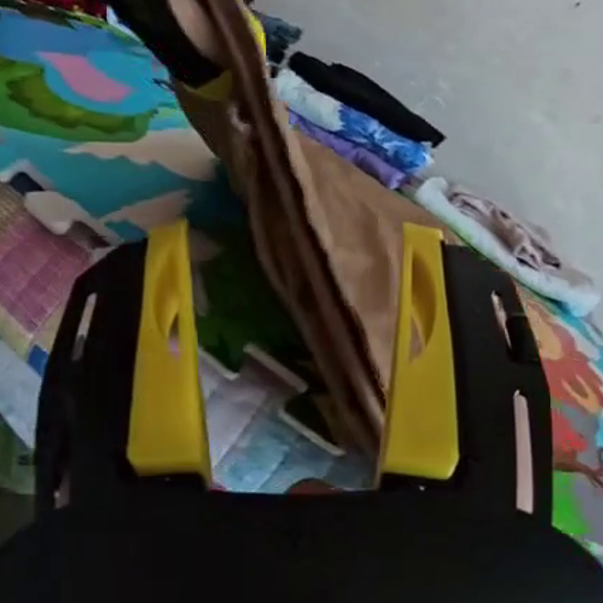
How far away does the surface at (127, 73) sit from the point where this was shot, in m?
Its depth is about 0.561m.
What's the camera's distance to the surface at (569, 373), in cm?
54.1cm.
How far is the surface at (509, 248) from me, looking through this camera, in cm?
82.1cm.
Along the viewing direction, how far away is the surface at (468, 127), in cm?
It's about 107.3cm away.
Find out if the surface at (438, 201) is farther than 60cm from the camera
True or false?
true
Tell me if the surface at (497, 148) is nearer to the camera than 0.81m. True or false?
false
